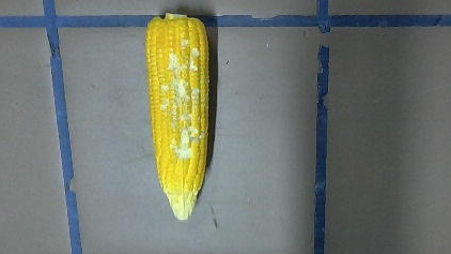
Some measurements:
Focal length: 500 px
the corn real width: 4.7 cm
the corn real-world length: 18.3 cm
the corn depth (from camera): 39.5 cm
